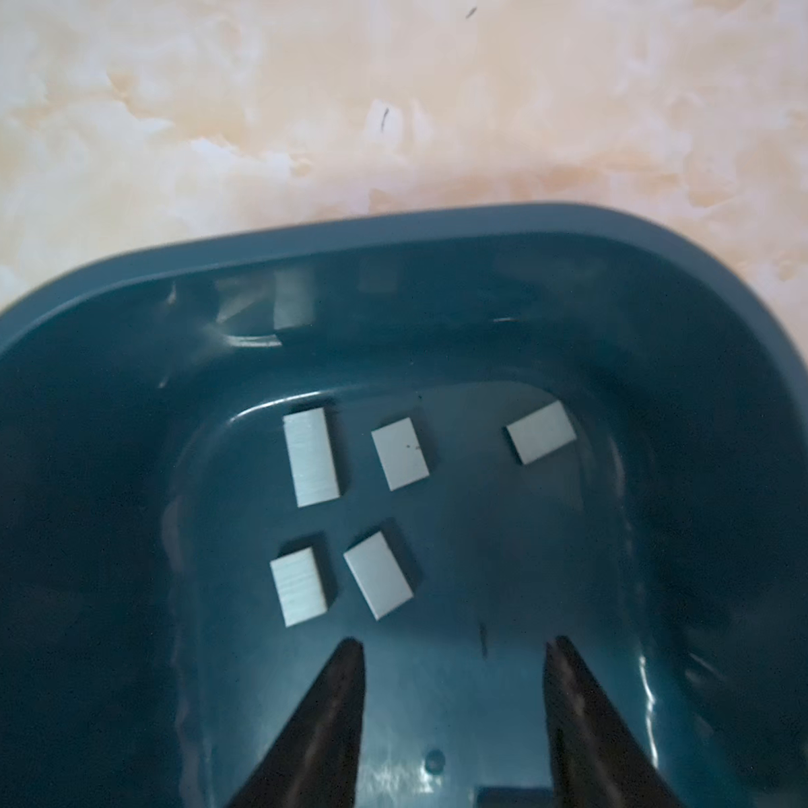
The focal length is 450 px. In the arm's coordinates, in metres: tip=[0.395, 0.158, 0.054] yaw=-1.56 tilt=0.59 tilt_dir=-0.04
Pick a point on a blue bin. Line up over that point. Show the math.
Blue bin: pixel (81, 663)
Spot straight below the gripper: (443, 603)
Error right in the picture ≈ -0.084 m
Error up in the picture ≈ -0.003 m
Picture right, in the arm's axes = (cos(yaw), sin(yaw)) = (cos(-1.56), sin(-1.56)) = (0.011, -1.000)
Picture up, in the arm's axes = (-sin(yaw), cos(yaw)) = (1.000, 0.011)
Move = error right · picture right + error up · picture up = -0.084 · (0.011, -1.000) + (-0.003) · (1.000, 0.011) = (-0.004, 0.084) m
New position = tip + move = (0.395, 0.158) + (-0.004, 0.084) = (0.391, 0.242) m
Length of the move = √((-0.004)² + 0.084²) = 0.084 m
Lined up before moving (within 0.02 m)? 0.084 ≥ 0.02, so no
